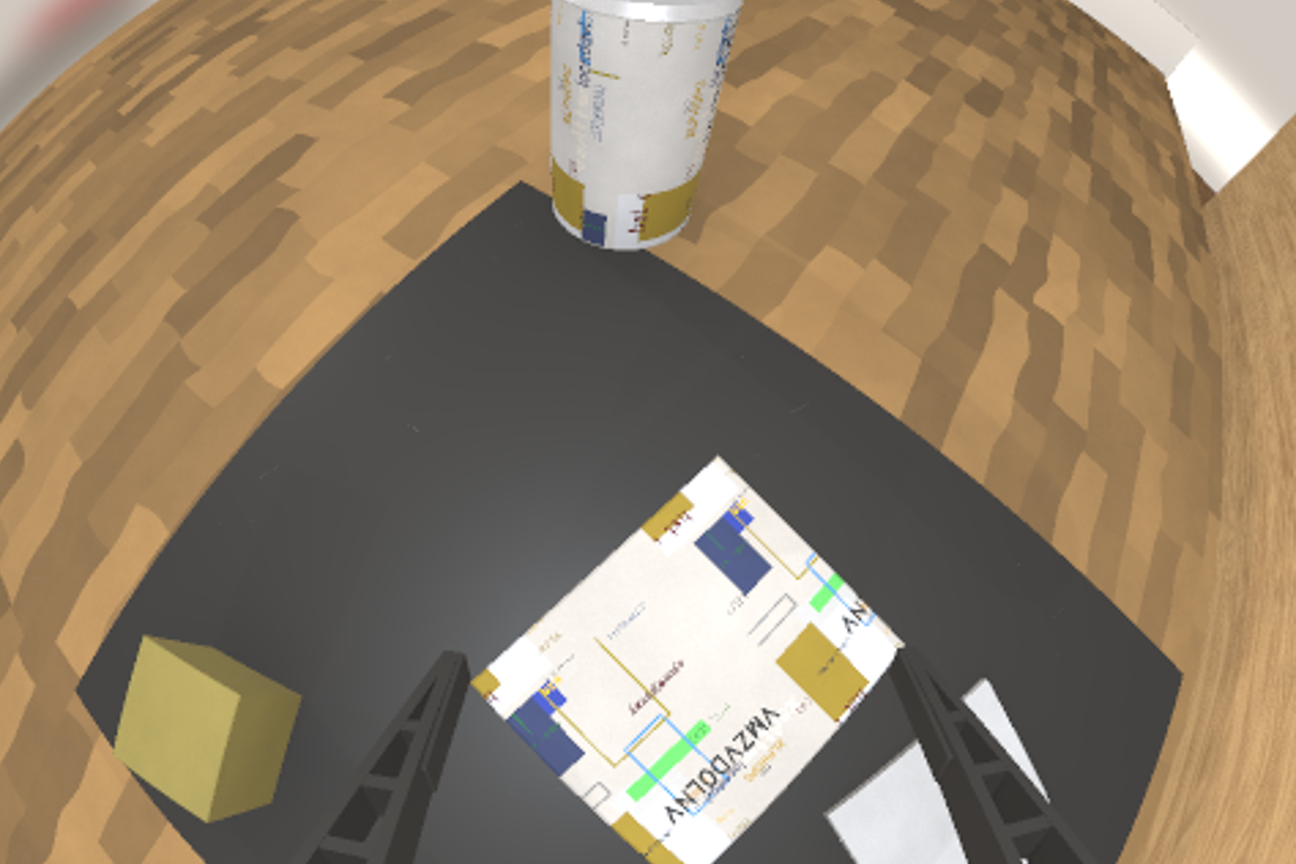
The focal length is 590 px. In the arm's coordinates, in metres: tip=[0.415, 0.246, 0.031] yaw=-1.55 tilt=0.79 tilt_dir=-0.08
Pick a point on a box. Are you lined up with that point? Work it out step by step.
Box: pixel (693, 673)
Spot straight below the gripper: (673, 672)
Offset right in the image ≈ 0.005 m
Offset up in the image ≈ -0.001 m
Image right, in the arm's axes = (cos(yaw), sin(yaw)) = (cos(-1.55), sin(-1.55)) = (0.021, -1.000)
Image up, in the arm's axes = (-sin(yaw), cos(yaw)) = (1.000, 0.021)
Move = offset right · image right + offset up · image up = 0.005 · (0.021, -1.000) + (-0.001) · (1.000, 0.021) = (-0.001, -0.005) m
Goal = tip + move = (0.415, 0.246) + (-0.001, -0.005) = (0.414, 0.241) m
Distance to move = √((-0.001)² + (-0.005)²) = 0.005 m
Lined up (within 0.02 m)? 0.005 < 0.02, so yes
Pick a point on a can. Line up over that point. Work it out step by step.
Can: pixel (635, 88)
Spot straight below the gripper: (673, 672)
Offset right in the image ≈ -0.016 m
Offset up in the image ≈ 0.176 m
Image right, in the arm's axes = (cos(yaw), sin(yaw)) = (cos(-1.55), sin(-1.55)) = (0.021, -1.000)
Image up, in the arm's axes = (-sin(yaw), cos(yaw)) = (1.000, 0.021)
Move = offset right · image right + offset up · image up = -0.016 · (0.021, -1.000) + 0.176 · (1.000, 0.021) = (0.176, 0.020) m
Goal = tip + move = (0.415, 0.246) + (0.176, 0.020) = (0.591, 0.266) m
Distance to move = √(0.176² + 0.020²) = 0.177 m
Already lined up (within 0.02 m)? 0.177 ≥ 0.02, so no
